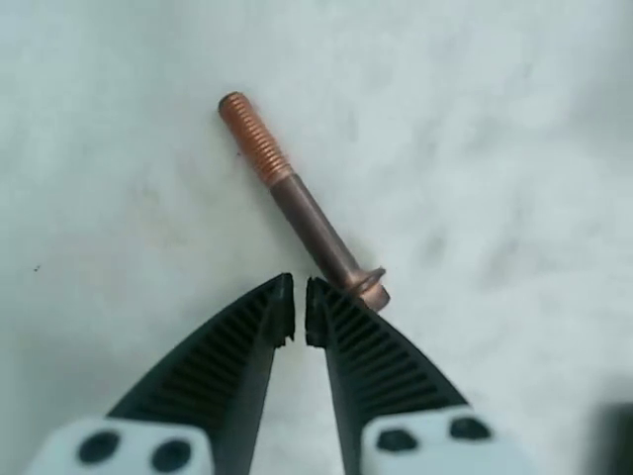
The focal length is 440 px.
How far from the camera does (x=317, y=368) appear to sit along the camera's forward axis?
0.507 ft

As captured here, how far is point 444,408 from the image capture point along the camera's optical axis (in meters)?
0.09

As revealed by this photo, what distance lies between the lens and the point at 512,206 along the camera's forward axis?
0.487ft

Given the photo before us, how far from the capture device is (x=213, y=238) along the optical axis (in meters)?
0.15

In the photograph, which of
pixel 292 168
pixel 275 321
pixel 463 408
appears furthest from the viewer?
pixel 292 168

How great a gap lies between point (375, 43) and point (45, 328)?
15.1 cm

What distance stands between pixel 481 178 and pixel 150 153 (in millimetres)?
113

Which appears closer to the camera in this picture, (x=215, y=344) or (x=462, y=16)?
(x=215, y=344)

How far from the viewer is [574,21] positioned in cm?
14.7

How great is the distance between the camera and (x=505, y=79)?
14.8 centimetres

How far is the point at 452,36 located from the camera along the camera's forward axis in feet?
0.49

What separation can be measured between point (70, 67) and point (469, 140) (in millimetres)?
140

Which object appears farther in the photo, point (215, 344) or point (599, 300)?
point (599, 300)

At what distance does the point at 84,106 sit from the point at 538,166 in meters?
0.16

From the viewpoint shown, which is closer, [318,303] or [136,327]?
[318,303]

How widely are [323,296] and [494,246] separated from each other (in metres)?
0.06

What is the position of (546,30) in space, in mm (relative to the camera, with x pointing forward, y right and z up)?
(147, 73, 68)

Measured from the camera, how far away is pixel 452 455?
0.07 m

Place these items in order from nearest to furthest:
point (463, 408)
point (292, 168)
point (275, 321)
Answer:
point (463, 408) < point (275, 321) < point (292, 168)

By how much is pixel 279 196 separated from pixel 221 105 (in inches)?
1.44

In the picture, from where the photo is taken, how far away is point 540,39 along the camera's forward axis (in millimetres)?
147

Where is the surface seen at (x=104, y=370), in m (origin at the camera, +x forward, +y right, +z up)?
(0.157, -0.078, -0.046)

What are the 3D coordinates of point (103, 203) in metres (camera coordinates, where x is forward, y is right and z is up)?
(0.157, -0.078, 0.012)
